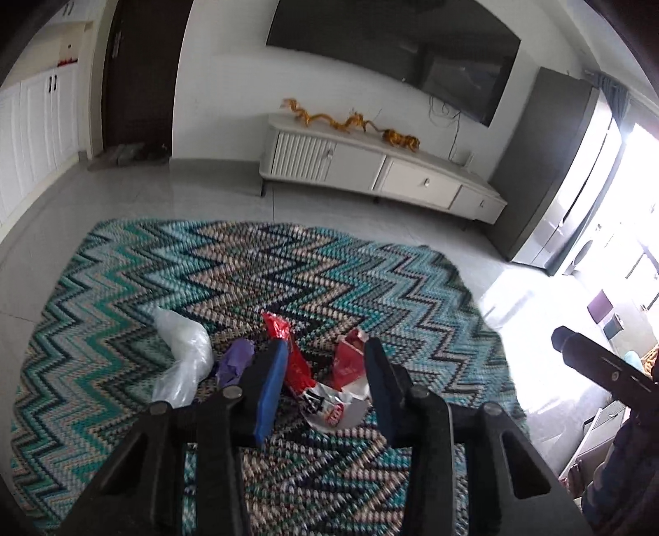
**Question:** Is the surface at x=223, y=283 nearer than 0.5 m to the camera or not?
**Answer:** yes

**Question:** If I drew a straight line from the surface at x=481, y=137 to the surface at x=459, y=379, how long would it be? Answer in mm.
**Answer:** 2002 mm

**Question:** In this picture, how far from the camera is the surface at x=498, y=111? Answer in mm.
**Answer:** 1280 mm

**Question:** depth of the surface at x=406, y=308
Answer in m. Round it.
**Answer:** 0.30 m

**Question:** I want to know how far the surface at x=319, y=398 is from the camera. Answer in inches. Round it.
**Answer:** 7 in

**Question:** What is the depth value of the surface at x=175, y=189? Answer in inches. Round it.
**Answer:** 45 in

